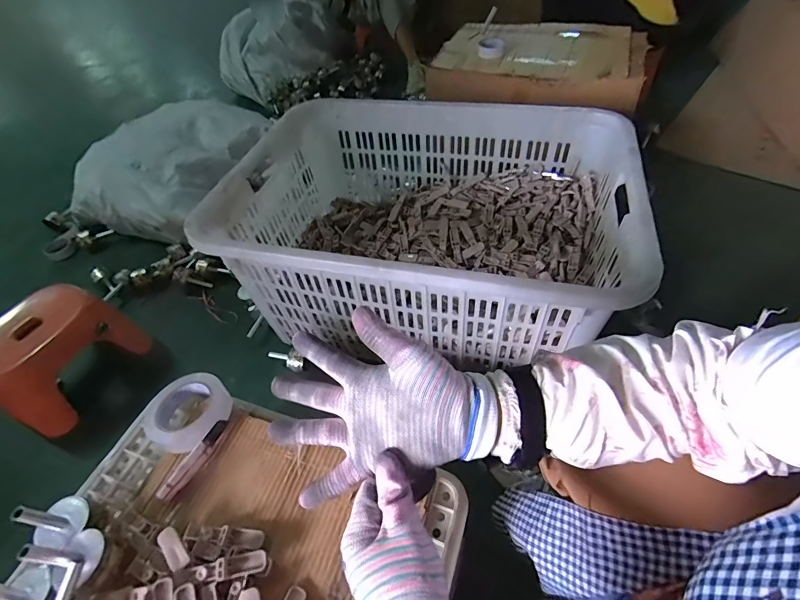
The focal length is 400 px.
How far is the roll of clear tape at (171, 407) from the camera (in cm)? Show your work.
Endpoints: (150, 440), (220, 379)
Physical size: about 13.8 cm
Size in pixels = sqrt((220 - 150)^2 + (440 - 379)^2) = 93 px
Depth = focal length * physical size / size in pixels = 400 * 13.8 / 93 = 59.4 cm
